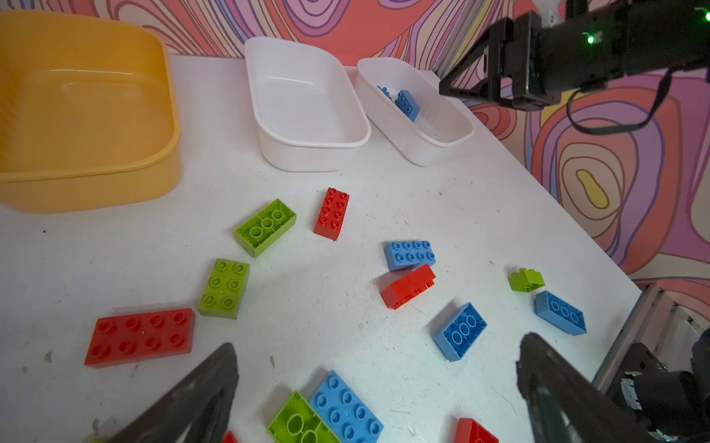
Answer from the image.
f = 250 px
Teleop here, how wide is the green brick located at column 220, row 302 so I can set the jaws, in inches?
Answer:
About 1.3 inches.
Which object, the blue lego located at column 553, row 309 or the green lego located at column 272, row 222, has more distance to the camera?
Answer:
The blue lego is more distant.
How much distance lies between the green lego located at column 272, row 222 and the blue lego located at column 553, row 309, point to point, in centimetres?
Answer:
My estimate is 40.3 centimetres.
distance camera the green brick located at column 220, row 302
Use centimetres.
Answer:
Roughly 23.0 centimetres.
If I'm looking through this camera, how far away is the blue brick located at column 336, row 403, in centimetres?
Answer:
21.7 centimetres.
